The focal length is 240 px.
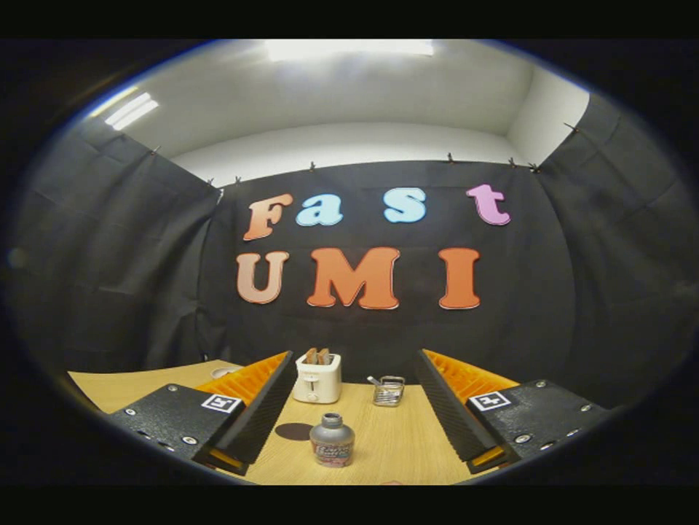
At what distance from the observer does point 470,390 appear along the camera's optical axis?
0.084 metres

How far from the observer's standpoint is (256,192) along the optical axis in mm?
1135

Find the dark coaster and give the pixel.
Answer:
[293,431]

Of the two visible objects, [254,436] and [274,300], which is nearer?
[254,436]

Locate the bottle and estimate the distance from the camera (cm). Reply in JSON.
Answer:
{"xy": [332, 440], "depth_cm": 28.2}

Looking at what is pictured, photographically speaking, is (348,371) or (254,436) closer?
(254,436)

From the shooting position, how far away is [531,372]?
2.147 ft

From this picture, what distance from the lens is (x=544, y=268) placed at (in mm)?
745

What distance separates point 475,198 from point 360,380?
3.140 ft

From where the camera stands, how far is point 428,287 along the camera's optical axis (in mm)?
825

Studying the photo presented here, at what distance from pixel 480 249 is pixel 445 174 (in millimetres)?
406

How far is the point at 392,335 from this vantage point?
811 millimetres

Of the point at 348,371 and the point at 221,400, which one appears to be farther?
the point at 348,371

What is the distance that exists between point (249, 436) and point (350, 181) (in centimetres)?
106.8

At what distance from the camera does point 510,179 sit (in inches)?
33.78

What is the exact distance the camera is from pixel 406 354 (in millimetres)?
783

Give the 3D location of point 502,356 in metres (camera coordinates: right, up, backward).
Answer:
(0.584, -0.401, -0.703)

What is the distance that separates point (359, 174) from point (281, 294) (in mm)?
689

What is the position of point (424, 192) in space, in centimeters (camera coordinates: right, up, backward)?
(30.8, 33.3, -91.9)
